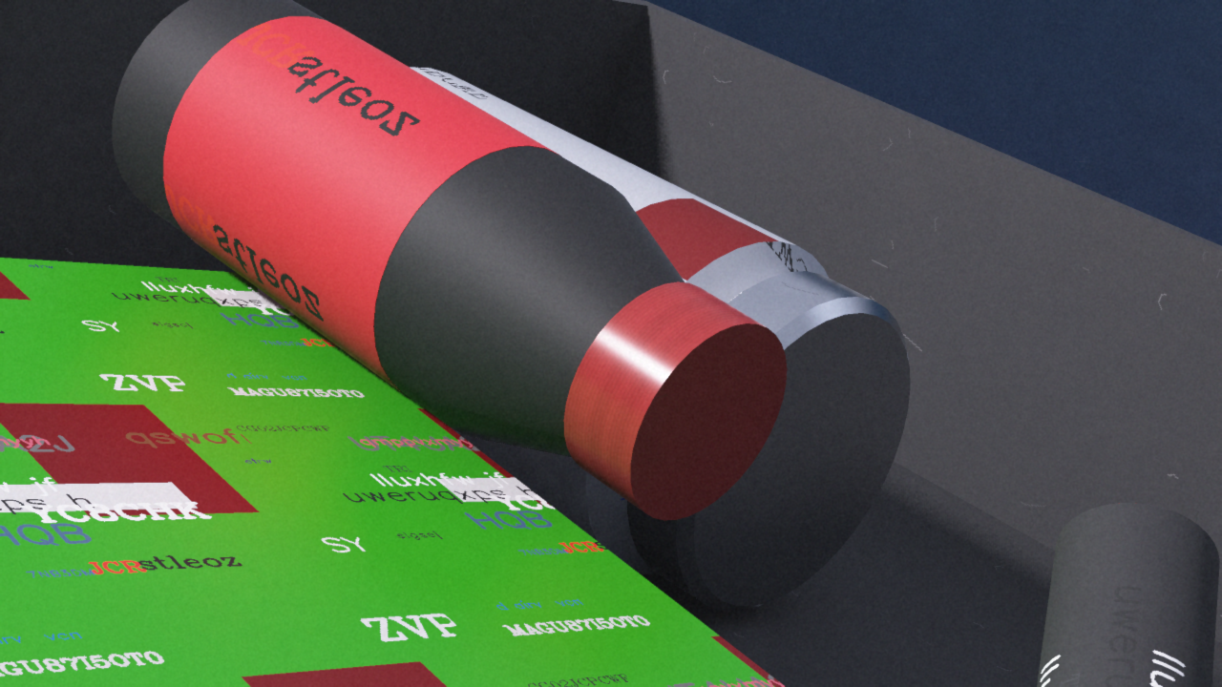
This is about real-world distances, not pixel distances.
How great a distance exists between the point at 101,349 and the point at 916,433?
224 millimetres

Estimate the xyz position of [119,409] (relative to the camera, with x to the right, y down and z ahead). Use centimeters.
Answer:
(-6.3, 0.9, 27.2)

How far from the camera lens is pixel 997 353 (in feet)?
1.481

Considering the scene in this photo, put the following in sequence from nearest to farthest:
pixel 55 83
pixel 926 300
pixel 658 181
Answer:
1. pixel 658 181
2. pixel 55 83
3. pixel 926 300

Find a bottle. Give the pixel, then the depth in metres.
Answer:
(444, 250), 0.290 metres

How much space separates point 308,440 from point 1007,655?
0.155 meters

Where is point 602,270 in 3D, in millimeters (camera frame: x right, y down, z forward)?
(-1, -10, 286)

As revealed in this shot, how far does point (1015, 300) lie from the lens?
44.8 centimetres

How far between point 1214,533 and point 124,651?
268mm

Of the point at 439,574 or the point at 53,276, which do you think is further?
the point at 53,276

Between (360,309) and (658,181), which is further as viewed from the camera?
(658,181)

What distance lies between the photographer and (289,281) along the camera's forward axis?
313 millimetres

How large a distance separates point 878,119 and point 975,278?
0.142 ft

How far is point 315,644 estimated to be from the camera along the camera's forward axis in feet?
0.741

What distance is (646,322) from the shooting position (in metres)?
0.278

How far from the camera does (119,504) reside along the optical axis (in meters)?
0.245

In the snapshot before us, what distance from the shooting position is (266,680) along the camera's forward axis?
215mm

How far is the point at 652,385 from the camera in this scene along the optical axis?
0.895ft
